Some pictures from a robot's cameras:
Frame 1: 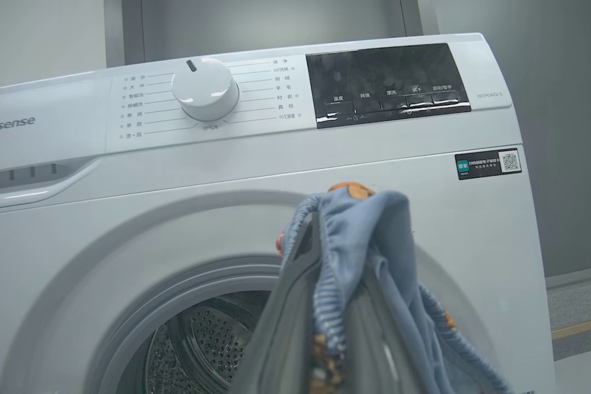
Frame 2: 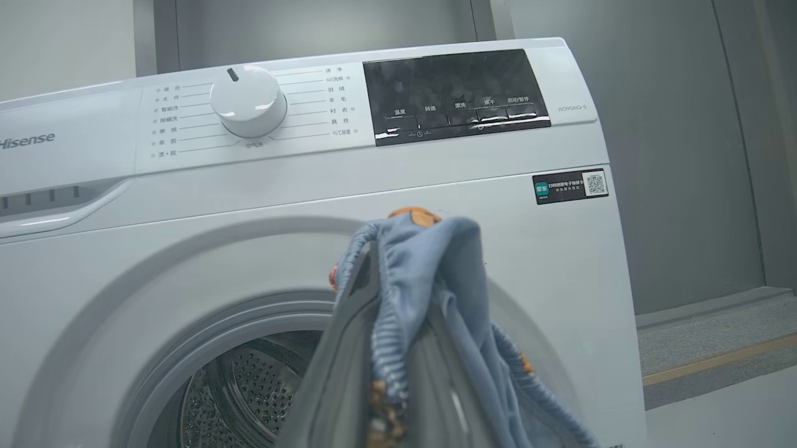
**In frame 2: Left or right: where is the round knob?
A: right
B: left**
B: left

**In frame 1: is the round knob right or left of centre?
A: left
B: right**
A: left

